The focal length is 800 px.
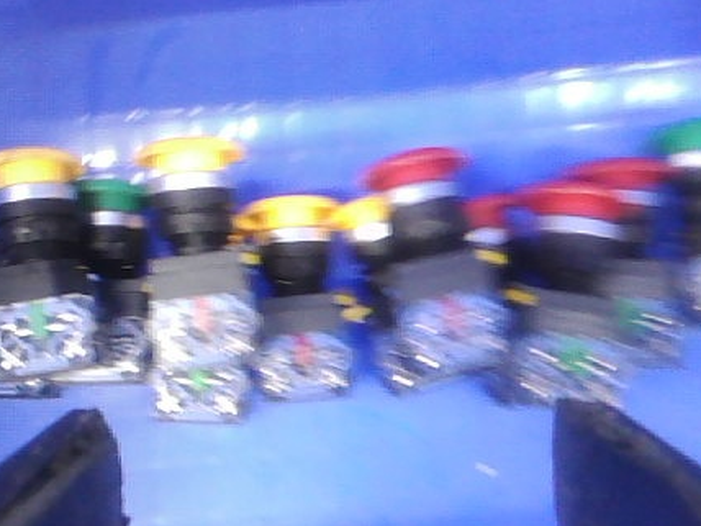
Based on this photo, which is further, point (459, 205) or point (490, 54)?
point (490, 54)

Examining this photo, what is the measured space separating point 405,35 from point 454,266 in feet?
0.416

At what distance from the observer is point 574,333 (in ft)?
0.880

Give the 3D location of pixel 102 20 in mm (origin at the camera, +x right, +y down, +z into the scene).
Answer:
(-107, -105, 348)

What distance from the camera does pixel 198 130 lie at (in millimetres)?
343

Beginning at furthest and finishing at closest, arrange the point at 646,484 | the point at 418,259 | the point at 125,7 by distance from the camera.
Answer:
the point at 125,7 → the point at 418,259 → the point at 646,484

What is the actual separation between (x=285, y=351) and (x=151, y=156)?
0.085 metres

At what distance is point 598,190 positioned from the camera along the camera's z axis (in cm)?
27.6

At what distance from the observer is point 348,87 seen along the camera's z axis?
1.136ft

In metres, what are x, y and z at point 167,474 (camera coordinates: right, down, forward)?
(-0.072, 0.084, 0.316)

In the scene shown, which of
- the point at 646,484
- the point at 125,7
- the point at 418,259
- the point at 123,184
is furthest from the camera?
the point at 125,7

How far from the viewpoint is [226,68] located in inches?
13.74

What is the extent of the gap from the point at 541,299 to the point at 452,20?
0.472ft

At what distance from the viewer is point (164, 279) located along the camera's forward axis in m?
0.269

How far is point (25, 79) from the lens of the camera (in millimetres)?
346

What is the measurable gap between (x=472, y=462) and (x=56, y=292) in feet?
0.555

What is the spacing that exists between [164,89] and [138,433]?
0.478ft

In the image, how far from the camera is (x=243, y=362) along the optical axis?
29.7 centimetres

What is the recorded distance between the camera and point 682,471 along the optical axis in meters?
0.087

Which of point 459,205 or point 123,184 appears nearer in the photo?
point 459,205

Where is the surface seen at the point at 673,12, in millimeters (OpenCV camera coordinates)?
(138, -107, 352)

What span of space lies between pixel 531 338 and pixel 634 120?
12.4 cm

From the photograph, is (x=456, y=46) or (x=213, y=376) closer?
(x=213, y=376)
